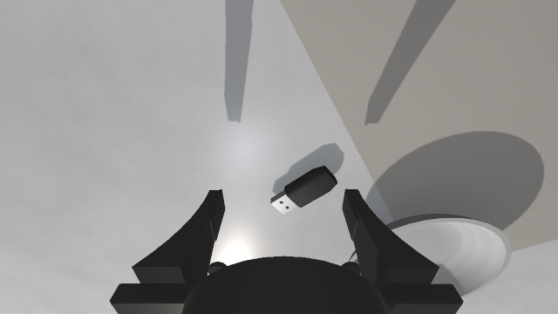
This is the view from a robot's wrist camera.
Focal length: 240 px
Question: Which lies at a shorter distance from the camera: the USB stick at (x=304, y=189) or the bowl at (x=456, y=249)? Reply in plain English.
Answer: The USB stick is nearer.

Question: From the camera, how far is the spot at (x=143, y=227)? Reply in plain English.
Answer: Its depth is about 16.0 cm.

Question: Does the spot at (x=236, y=39) lie beyond 4 cm of the camera? True or false?
Answer: true

Question: Find the distance between the spot at (x=159, y=94) and the camera. Reply in plain English.
Answer: Somewhere near 11.0 cm.

Question: Need depth of the spot at (x=103, y=268) from the camera. Reply in plain English.
Answer: The depth is 18.7 cm.

